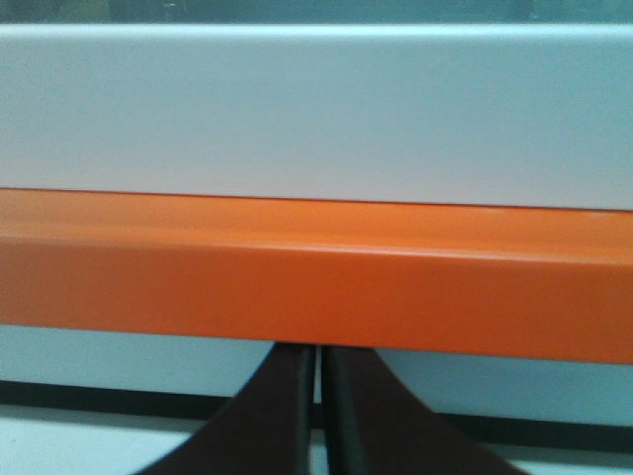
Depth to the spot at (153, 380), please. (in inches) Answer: It's 6 in away.
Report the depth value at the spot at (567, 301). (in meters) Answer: Approximately 0.09 m.
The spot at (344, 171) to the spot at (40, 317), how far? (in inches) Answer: They're about 3 in apart.
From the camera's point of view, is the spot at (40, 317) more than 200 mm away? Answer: No.
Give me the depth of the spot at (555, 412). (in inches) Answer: Approximately 6 in.
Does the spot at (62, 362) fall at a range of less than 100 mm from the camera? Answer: No.
